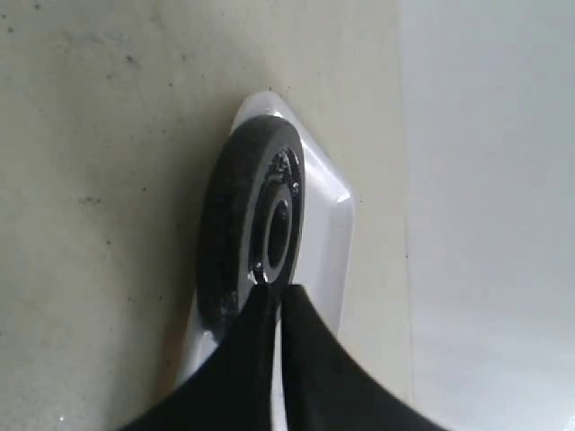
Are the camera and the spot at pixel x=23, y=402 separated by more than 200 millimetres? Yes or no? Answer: No
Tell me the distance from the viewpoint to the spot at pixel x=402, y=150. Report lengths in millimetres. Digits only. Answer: 590
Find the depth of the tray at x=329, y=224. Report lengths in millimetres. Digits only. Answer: 315
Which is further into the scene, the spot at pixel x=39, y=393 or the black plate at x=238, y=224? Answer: black plate at x=238, y=224
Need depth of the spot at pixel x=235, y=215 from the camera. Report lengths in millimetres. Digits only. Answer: 137
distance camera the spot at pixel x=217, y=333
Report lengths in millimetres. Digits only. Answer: 146
